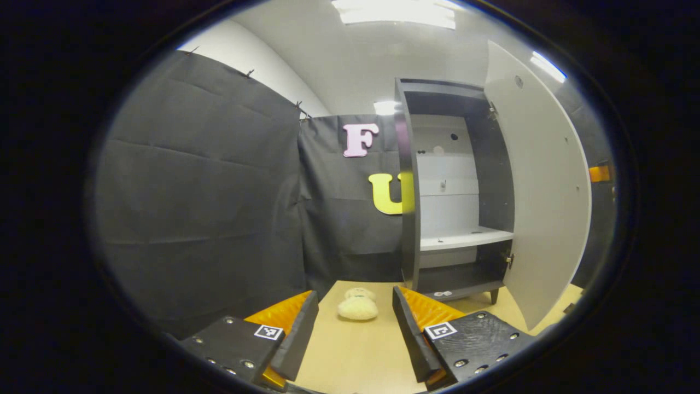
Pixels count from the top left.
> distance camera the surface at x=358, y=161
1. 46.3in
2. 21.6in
1. 46.3in
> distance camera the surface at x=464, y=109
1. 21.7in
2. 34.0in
1. 21.7in
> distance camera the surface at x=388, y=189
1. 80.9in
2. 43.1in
2. 43.1in
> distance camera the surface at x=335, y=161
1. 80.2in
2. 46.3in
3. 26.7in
2. 46.3in
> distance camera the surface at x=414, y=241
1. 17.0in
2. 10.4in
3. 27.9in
1. 17.0in
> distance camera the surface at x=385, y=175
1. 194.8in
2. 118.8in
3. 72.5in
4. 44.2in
4. 44.2in
